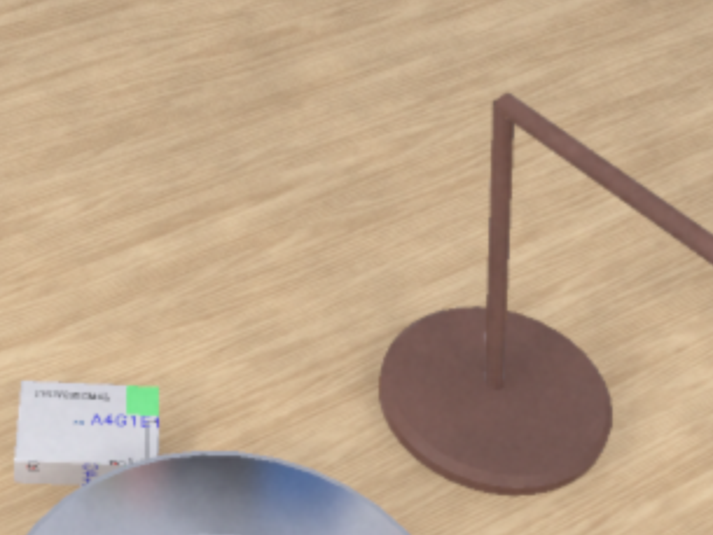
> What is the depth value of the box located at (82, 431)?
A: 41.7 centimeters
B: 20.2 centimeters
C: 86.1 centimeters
C: 86.1 centimeters
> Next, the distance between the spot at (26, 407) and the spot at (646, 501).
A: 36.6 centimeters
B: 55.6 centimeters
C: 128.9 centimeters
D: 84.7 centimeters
A: 36.6 centimeters
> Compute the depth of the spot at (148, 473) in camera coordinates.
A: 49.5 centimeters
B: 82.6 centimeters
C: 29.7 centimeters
B: 82.6 centimeters
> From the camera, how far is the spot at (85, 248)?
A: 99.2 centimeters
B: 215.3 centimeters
A: 99.2 centimeters
